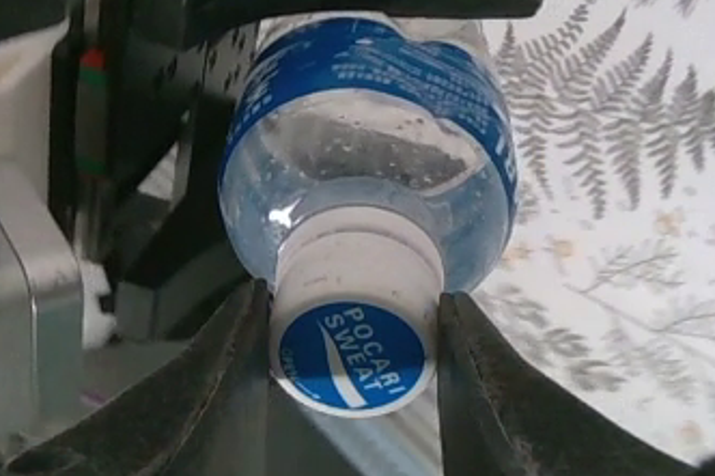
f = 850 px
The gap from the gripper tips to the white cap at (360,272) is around 0.6 inches.
